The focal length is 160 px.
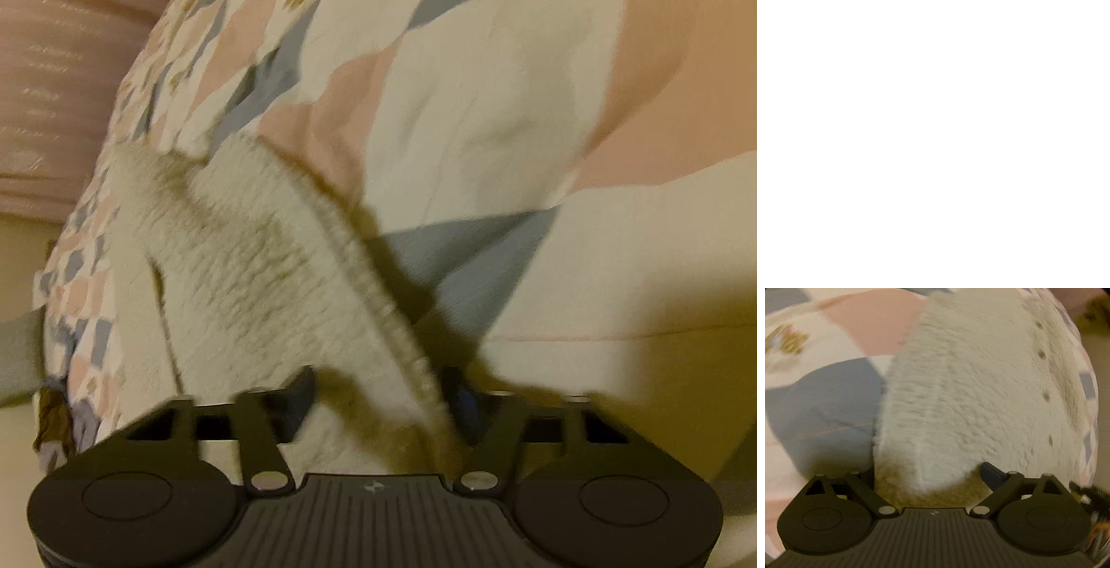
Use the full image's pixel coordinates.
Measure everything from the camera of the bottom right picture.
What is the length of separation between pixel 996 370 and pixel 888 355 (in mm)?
118

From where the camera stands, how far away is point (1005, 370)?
0.560ft

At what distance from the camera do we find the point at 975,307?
19.0cm

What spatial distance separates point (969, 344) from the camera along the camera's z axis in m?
0.164

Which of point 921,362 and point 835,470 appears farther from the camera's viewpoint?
point 921,362

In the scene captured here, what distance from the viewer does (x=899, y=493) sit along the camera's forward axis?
12.2cm

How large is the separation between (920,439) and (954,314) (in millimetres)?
163

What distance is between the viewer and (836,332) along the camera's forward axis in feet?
0.390

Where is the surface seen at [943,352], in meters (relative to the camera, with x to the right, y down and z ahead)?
(0.008, -0.077, 0.151)

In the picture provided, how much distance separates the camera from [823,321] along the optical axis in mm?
115

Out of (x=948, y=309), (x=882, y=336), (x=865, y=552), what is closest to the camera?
(x=865, y=552)

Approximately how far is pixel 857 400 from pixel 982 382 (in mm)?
120

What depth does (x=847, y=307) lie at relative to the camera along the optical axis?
0.126 metres

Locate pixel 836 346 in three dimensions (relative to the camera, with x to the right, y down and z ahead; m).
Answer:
(-0.095, -0.077, 0.118)

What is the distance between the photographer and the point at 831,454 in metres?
0.110

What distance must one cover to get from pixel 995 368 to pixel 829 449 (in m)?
0.184

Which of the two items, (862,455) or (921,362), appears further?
(921,362)
